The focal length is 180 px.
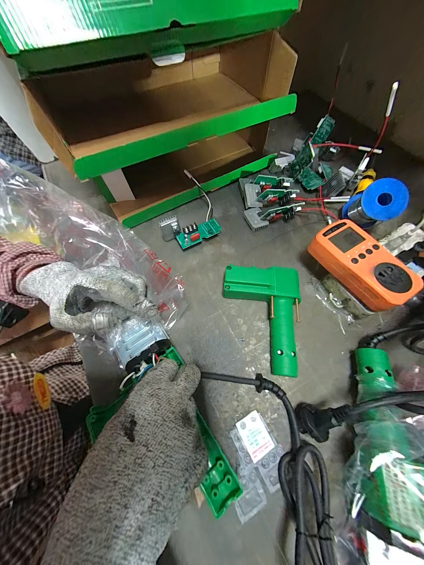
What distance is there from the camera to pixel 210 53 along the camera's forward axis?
398 millimetres

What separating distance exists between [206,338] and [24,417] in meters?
0.227

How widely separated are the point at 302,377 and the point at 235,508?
0.151 m

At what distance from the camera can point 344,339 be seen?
26.2 centimetres

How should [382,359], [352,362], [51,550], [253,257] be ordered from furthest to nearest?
[253,257] > [352,362] > [382,359] > [51,550]

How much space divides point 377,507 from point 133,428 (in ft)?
0.718

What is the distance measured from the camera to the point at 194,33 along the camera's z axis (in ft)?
0.797

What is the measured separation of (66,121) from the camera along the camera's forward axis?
39.4 cm

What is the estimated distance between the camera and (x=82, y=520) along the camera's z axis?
9.7 centimetres

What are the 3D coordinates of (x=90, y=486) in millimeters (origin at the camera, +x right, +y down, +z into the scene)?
(-69, 117, 105)

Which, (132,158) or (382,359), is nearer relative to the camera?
(382,359)

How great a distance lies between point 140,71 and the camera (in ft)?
1.157

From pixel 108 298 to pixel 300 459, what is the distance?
260 mm

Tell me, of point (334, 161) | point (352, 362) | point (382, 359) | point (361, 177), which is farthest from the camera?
point (334, 161)

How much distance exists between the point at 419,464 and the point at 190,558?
0.746 ft

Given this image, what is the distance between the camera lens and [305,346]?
0.256m

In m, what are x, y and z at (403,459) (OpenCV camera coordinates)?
(0.173, 0.160, 0.166)

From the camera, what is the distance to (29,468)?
195mm

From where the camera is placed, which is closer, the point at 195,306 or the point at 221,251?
the point at 195,306

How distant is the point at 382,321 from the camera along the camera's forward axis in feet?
0.882

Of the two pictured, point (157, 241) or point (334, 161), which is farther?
point (334, 161)

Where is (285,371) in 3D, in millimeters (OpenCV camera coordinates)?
(91, 110, 227)

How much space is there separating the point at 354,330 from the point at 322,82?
2.378 ft
